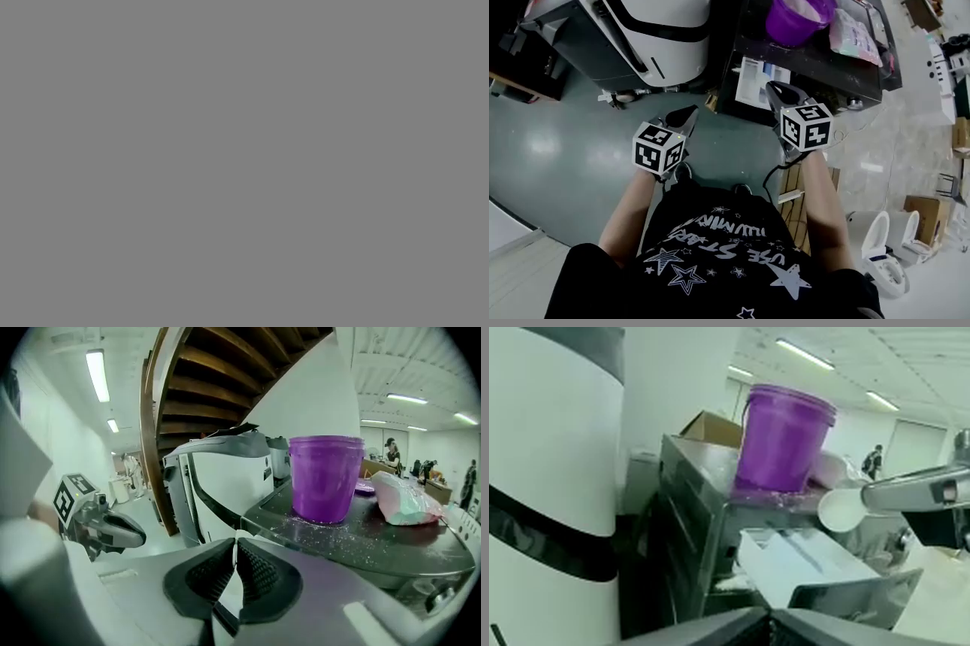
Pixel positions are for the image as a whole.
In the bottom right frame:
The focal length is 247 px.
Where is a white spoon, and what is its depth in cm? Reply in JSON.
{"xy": [841, 509], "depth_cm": 25.4}
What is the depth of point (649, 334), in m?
1.231
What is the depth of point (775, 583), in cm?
28.2
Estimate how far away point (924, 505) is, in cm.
20.0
